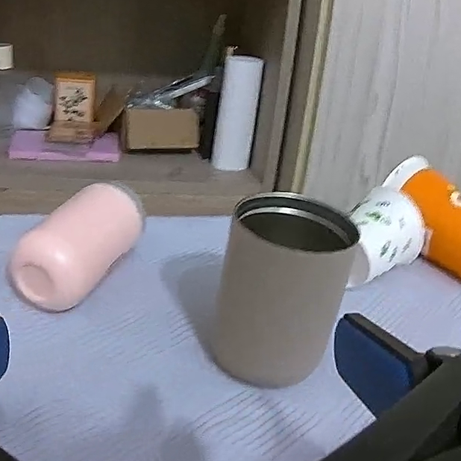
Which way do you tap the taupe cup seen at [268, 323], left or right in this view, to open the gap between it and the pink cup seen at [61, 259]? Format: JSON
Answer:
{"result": "right"}
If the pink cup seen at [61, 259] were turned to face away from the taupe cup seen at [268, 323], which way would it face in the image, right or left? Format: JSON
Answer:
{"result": "left"}
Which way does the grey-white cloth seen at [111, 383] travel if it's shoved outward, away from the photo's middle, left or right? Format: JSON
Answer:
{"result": "left"}
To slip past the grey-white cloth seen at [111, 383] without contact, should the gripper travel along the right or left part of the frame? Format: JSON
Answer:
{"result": "right"}
